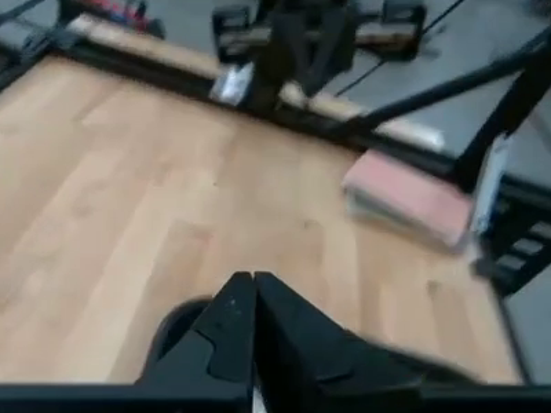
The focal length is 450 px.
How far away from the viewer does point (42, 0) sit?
around 275.2 cm

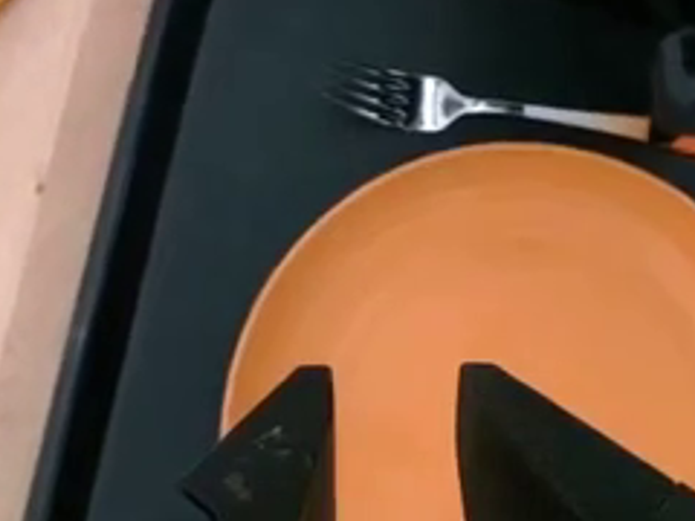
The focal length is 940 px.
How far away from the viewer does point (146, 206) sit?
around 40.5 cm

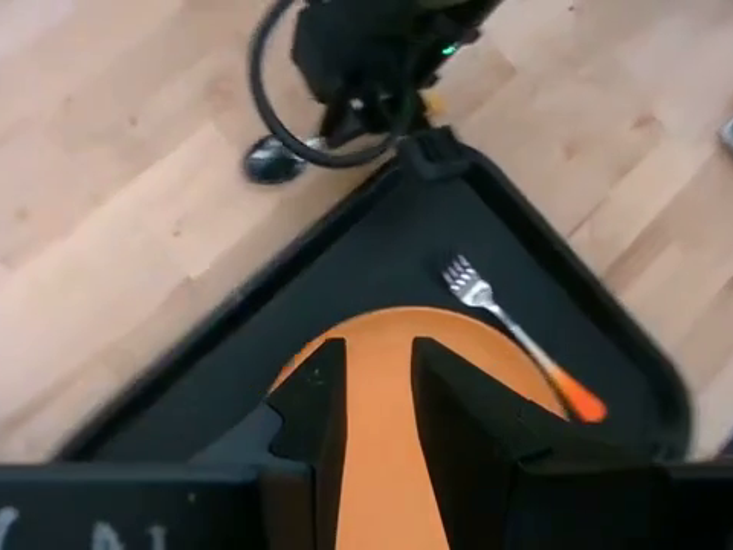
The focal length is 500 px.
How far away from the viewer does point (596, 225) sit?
around 46.4 cm

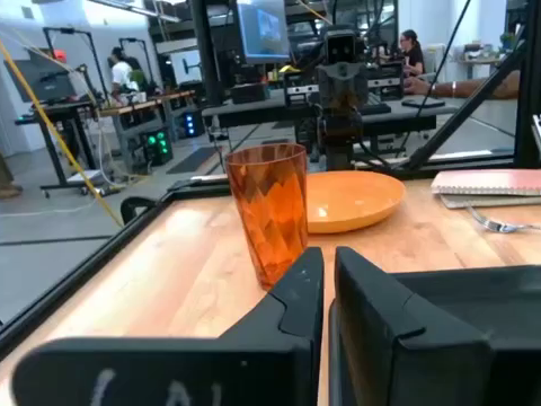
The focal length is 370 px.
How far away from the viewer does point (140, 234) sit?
around 65.5 cm

